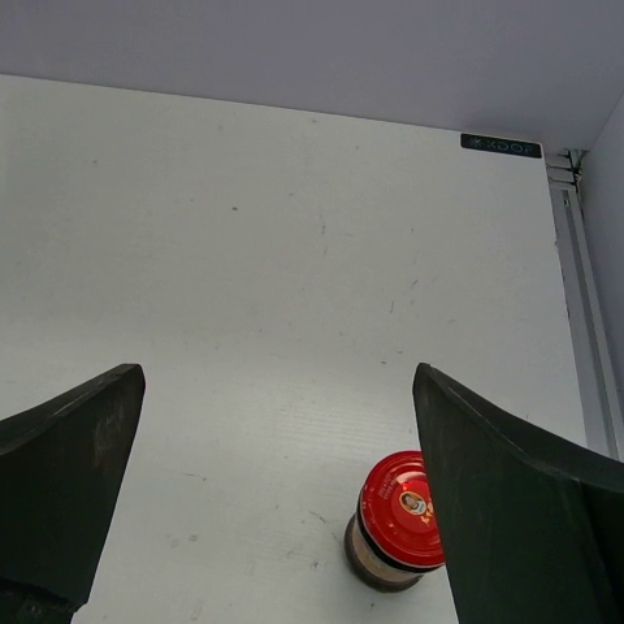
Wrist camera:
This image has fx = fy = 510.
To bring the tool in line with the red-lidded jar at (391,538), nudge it right.
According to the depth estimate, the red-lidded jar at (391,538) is twenty-nine centimetres from the camera.
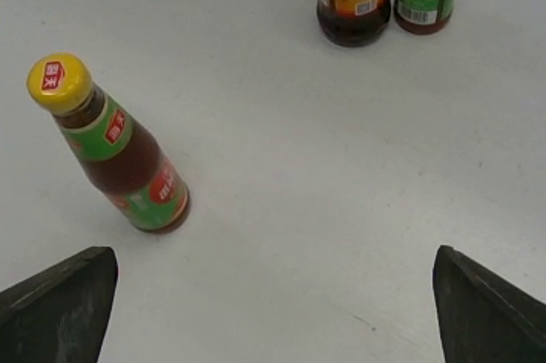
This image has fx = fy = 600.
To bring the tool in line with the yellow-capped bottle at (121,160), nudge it left.
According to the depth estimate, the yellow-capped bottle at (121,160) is thirty-eight centimetres from the camera.
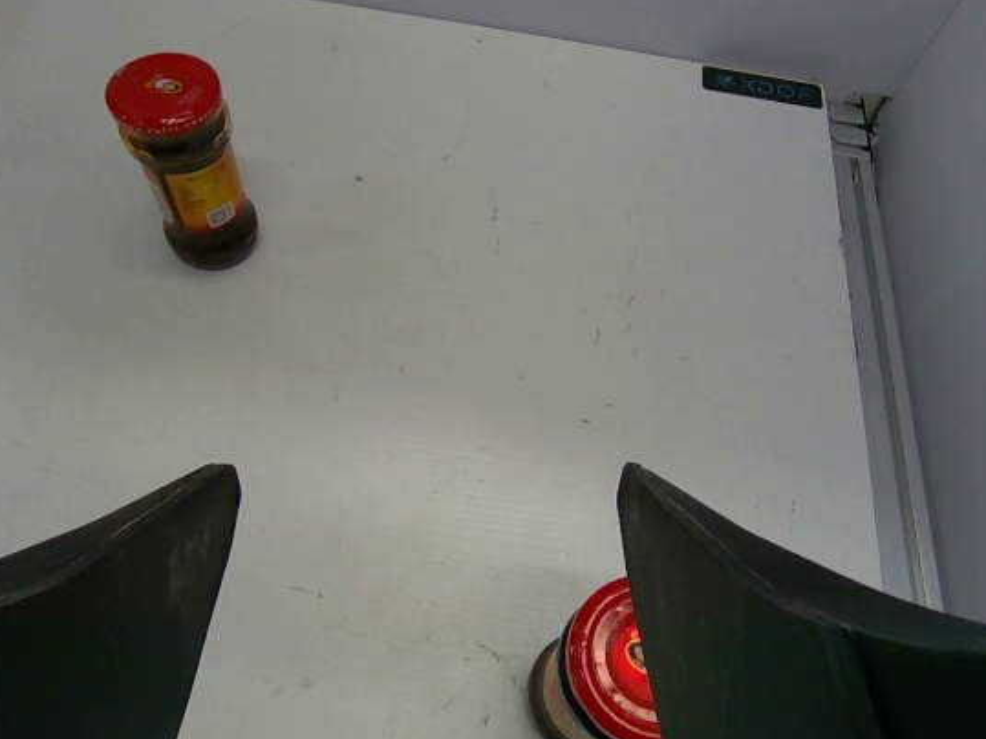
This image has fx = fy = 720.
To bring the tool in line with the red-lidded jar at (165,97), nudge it left.
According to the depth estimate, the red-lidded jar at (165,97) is forty-one centimetres from the camera.
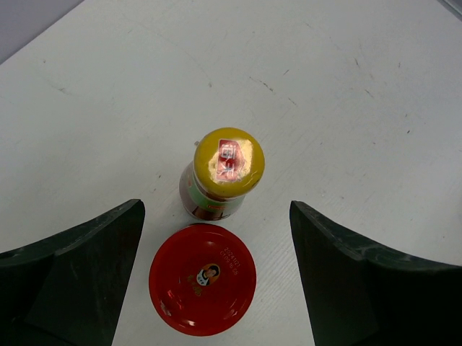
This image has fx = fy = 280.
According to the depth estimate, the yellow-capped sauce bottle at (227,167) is thirteen centimetres from the camera.
